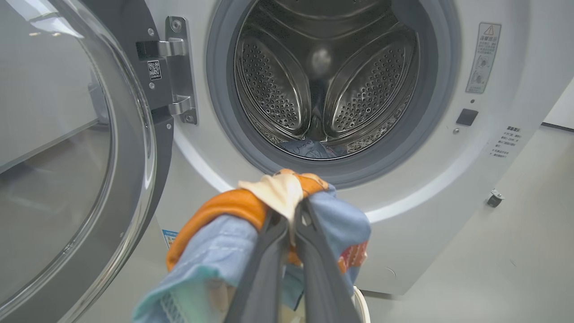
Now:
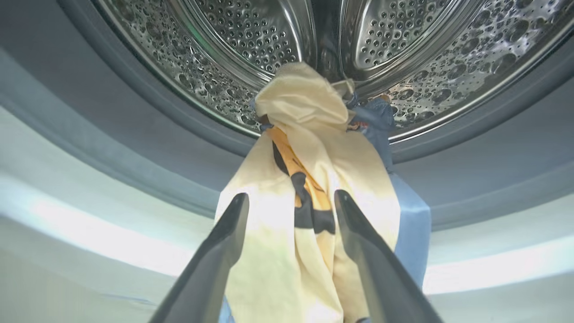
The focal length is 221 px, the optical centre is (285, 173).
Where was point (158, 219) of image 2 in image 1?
[235, 170]
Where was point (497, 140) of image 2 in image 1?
[368, 155]
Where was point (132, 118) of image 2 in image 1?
[244, 127]
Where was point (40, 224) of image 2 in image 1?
[187, 161]
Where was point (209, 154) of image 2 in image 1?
[264, 147]
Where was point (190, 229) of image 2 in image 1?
[247, 177]
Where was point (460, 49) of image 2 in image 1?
[385, 127]
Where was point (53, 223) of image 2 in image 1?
[192, 162]
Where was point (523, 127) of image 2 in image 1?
[376, 151]
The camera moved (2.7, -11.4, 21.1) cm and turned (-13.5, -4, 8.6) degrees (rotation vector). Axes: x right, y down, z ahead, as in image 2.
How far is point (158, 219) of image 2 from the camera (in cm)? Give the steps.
Same point in image 1: (235, 170)
Lens distortion: small
With the camera's turn undone = (235, 170) rotated by (13.5, 4, -8.6) degrees = (246, 124)
Parallax in y = 124 - 219 = -95 px
Pixels from centre = 124 - 173 = -49 px
Depth = (focal length * move down - pixels from centre * move ahead) / parallax = (221 * (-11.4) - (-49) * 21.1) / (-95) = (-2519.4 - (-1033.9)) / (-95) = -1485.5 / (-95) = 15.6 cm
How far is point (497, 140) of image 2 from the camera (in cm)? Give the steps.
Same point in image 1: (368, 155)
Lens distortion: too large to triangulate
Depth by eye ≈ 12.2 cm
